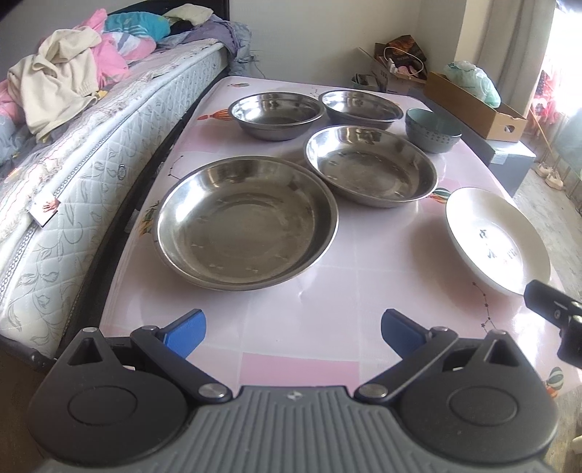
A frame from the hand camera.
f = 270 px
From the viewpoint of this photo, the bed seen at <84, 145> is 0.433m away.
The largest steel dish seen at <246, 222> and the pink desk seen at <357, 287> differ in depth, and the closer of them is the pink desk.
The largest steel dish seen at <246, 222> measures 0.194m across.
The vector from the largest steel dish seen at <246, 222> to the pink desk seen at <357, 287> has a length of 0.145m.
